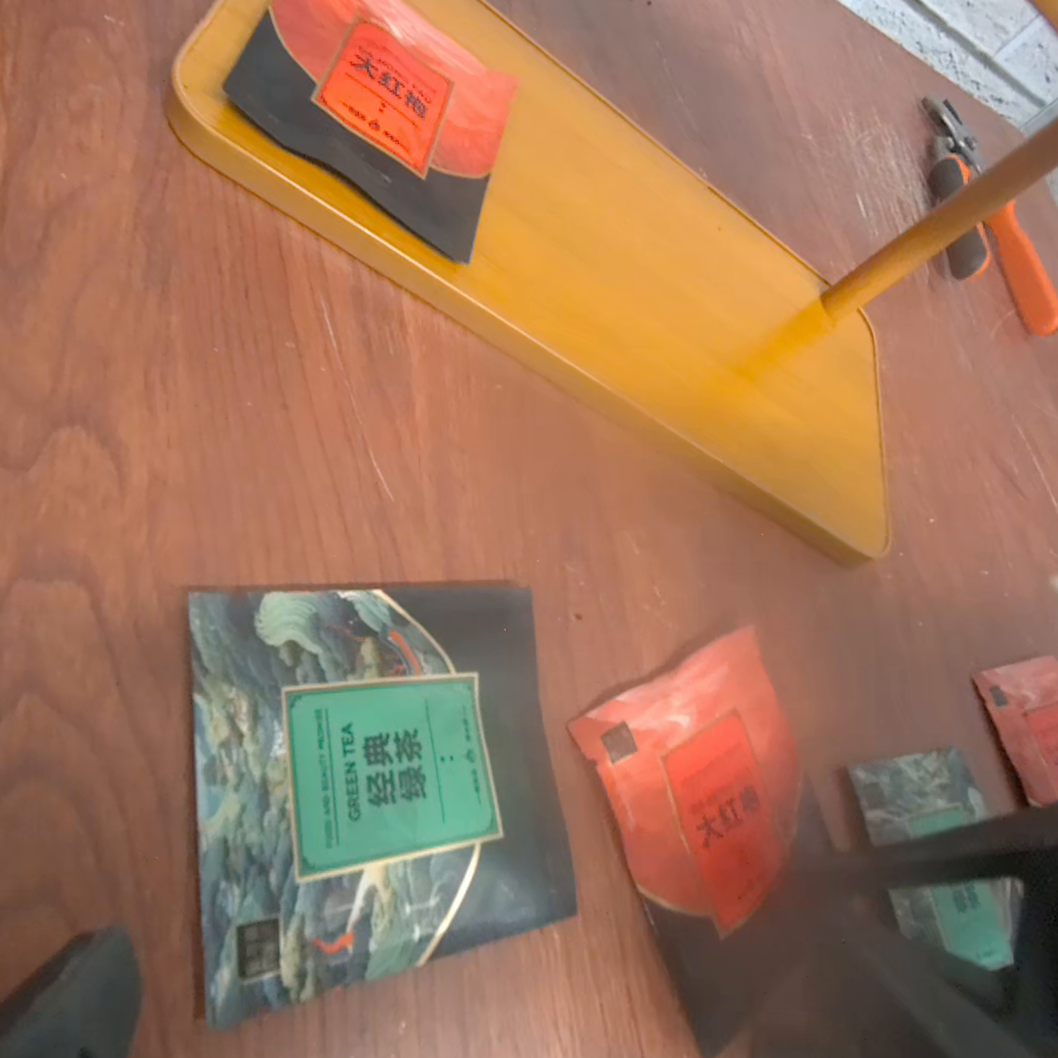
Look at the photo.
1. Can you estimate how wide the green bag at x=390, y=803 actually is (millimetres)?
Width-wise, the green bag at x=390, y=803 comes in at 87 mm.
2. Depth to the green bag at x=390, y=803, please. Report lengths in millimetres.
In this image, the depth of the green bag at x=390, y=803 is roughly 165 mm.
3. Straight-line distance, the green bag at x=390, y=803 to the shelf bag at x=371, y=95 (millimetres)?
From the green bag at x=390, y=803 to the shelf bag at x=371, y=95 it is 194 mm.
